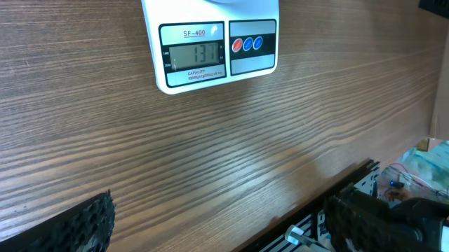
What gripper opening do I need for the display? Give it in m.
Answer:
0.019
Along the viewing direction, how far away is the scale? Give it in m.
Answer:
0.220
Tell me the distance from the viewpoint to the display. Give it in m.
Answer:
0.213
